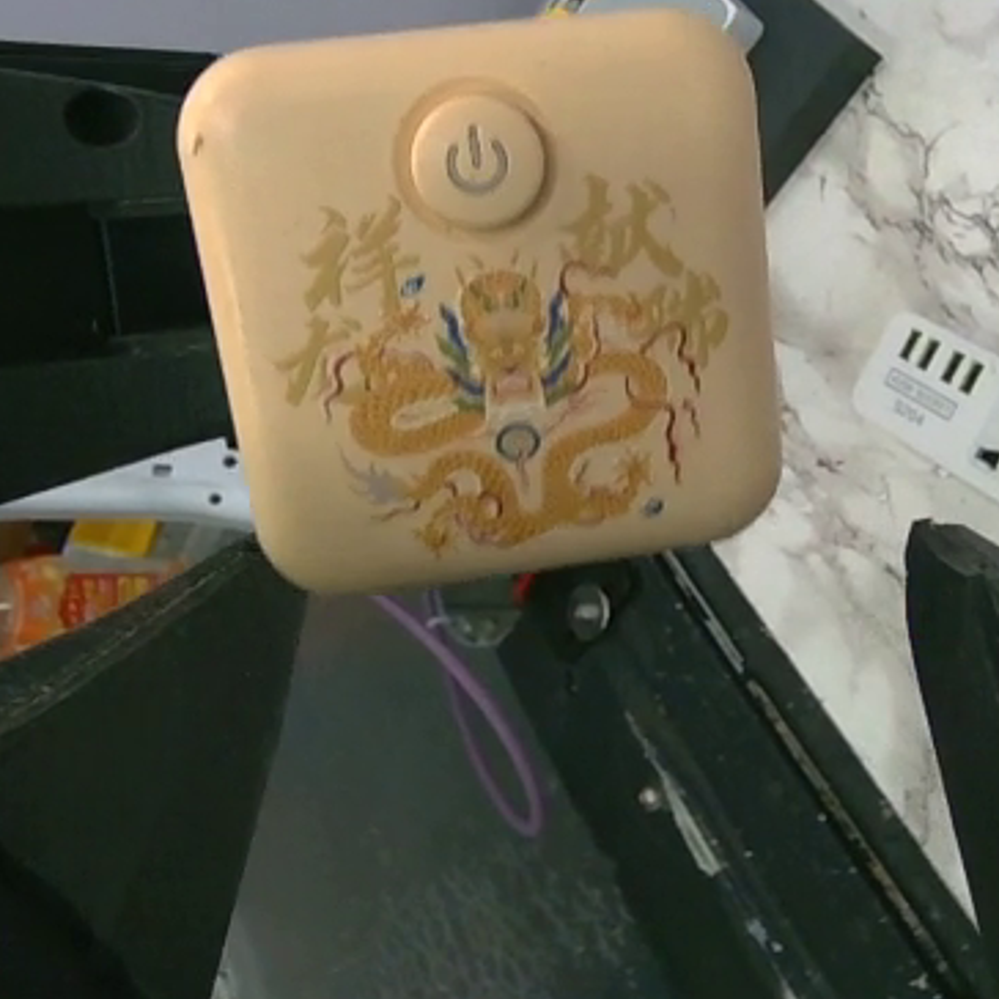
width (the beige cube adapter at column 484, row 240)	5 cm.
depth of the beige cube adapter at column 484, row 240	10 cm.
